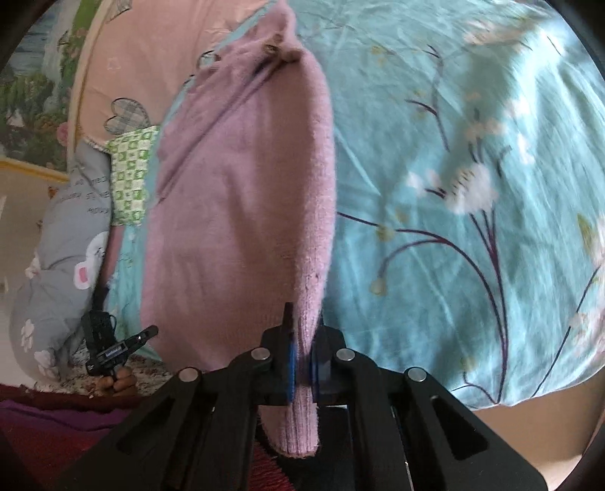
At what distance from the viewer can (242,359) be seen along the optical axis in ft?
0.240

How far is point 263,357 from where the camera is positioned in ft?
0.242

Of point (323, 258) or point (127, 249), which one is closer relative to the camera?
point (323, 258)

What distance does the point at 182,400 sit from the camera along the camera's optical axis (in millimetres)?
53

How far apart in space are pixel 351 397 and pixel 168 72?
2.373 feet

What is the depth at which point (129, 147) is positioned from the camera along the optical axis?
0.573 metres

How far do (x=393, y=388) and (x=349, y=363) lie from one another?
18mm

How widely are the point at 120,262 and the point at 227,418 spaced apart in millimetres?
825

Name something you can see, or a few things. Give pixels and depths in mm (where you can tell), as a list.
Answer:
- sweater (235, 211)
- green-and-white checked cloth (130, 177): 598 mm
- bedsheet (453, 188)

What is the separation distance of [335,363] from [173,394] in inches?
2.17

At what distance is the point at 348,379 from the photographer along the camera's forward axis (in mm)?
69

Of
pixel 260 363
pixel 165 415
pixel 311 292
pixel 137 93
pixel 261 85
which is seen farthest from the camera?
pixel 137 93

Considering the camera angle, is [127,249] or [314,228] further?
[127,249]

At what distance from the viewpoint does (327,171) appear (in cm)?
10.9

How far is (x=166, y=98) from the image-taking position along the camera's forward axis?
48.9cm

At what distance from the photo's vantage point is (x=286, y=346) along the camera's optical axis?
82mm

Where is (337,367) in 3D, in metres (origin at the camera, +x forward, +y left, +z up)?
(0.073, -0.013, -0.040)

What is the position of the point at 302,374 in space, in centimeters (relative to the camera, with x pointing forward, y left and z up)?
(8.6, -0.1, -5.1)
